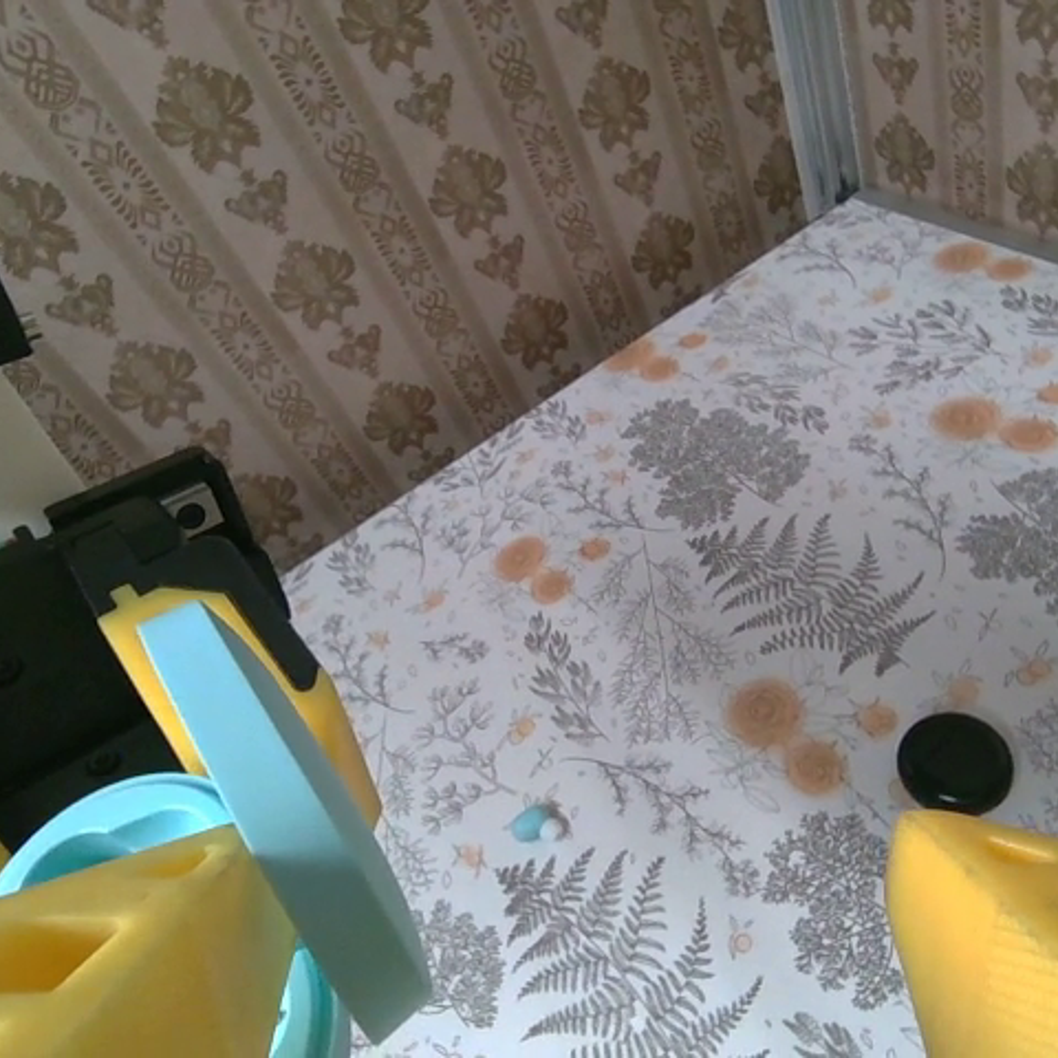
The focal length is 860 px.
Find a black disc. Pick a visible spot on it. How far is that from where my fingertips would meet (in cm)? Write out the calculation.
Where the fingertips would meet: at (594, 856), depth ≈ 9.3 cm
Black disc: at (955, 761), depth ≈ 38.3 cm
Forward = object depth - fingertip depth = 38.3 - 9.3 = 29.0 cm
Right of the fingertips ≈ 16.5 cm
Down from the fingertips ≈ 6.9 cm
Distance = √(forward² + right² + down²) = √(29.0² + 16.5² + 6.9²) = 34.1 cm
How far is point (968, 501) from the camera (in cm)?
50.0
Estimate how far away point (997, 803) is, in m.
0.38
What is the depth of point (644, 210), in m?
0.76
